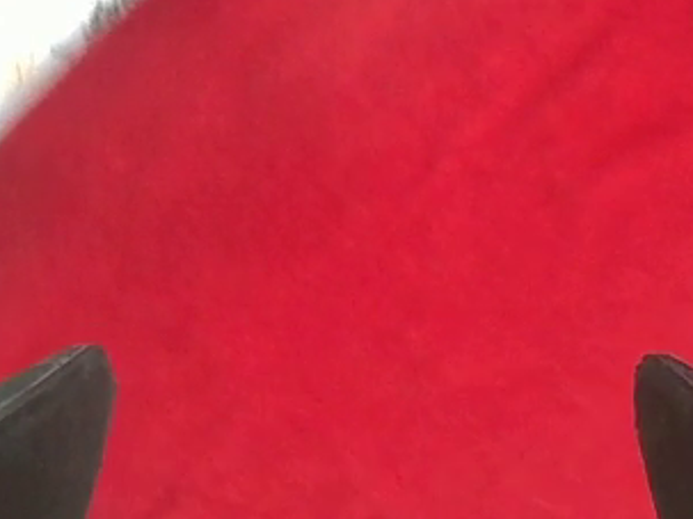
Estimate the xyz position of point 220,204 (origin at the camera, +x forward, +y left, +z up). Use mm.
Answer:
(239, 33, 15)

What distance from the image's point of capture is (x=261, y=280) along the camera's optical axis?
258 mm

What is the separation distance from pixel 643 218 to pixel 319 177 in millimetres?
110

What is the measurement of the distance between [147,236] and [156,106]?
38mm

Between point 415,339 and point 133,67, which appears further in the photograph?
point 415,339

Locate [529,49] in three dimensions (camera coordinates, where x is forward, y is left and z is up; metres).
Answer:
(0.239, -0.049, 0.056)

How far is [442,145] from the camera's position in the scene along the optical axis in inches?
9.76

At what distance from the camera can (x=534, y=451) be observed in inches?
13.05

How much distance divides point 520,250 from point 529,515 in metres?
0.130

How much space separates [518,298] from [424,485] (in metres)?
0.084

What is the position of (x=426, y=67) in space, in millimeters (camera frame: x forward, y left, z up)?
(234, -21, 50)

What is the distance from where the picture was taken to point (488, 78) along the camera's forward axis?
0.240 m

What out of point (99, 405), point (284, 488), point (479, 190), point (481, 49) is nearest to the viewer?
point (99, 405)

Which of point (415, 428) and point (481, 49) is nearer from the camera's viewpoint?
point (481, 49)

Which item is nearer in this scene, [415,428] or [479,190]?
[479,190]

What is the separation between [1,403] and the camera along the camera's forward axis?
0.381 ft

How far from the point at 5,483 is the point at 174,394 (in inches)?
6.44

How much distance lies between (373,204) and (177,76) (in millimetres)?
68

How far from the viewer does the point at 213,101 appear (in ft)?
0.726

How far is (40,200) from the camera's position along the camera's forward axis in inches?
8.84

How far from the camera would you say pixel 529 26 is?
0.772 feet

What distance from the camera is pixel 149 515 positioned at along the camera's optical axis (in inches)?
11.74

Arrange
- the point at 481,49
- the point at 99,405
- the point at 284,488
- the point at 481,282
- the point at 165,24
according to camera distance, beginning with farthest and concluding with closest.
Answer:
the point at 284,488 → the point at 481,282 → the point at 481,49 → the point at 165,24 → the point at 99,405
